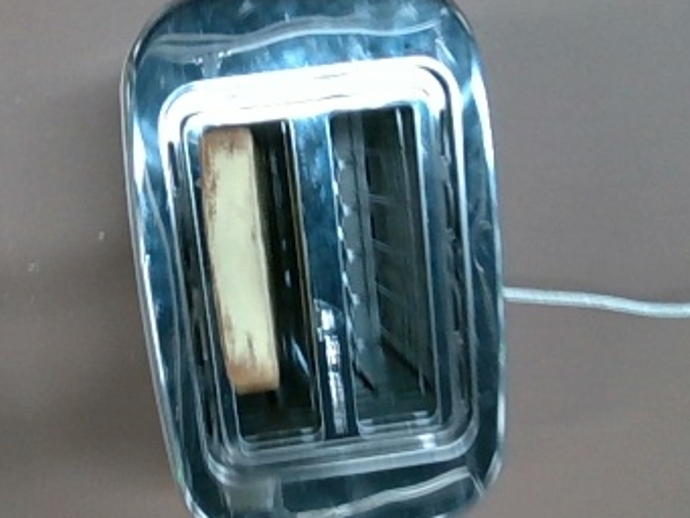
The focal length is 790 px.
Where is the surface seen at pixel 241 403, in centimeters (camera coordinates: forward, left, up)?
(34.9, 4.7, -6.5)

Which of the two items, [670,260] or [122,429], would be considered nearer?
[122,429]

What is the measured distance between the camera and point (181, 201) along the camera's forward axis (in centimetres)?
31.8

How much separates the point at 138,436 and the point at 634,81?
0.401m

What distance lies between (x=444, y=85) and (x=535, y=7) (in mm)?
227

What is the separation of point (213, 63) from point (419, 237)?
11.7 cm

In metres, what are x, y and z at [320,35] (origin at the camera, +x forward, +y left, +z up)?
(0.316, 0.010, 0.089)

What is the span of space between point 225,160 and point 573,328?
1.042ft

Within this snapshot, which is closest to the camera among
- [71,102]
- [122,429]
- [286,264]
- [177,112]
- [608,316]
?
[177,112]

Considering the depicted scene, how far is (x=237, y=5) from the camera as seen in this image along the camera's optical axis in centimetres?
31.2

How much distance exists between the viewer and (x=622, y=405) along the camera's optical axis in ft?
1.859

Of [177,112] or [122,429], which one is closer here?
[177,112]

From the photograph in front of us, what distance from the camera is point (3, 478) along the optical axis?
19.44 inches

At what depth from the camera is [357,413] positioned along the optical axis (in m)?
0.346

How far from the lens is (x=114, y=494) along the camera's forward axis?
509 millimetres

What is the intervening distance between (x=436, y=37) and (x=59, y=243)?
0.280m

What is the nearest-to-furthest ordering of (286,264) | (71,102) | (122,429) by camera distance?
(286,264)
(71,102)
(122,429)

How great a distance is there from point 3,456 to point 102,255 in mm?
151

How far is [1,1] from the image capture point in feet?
1.507

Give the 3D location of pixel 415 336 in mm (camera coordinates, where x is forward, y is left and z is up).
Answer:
(381, -33, -38)

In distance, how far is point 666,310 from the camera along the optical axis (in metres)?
0.563

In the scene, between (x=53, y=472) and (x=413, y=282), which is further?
(x=53, y=472)

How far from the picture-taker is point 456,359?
1.160 ft
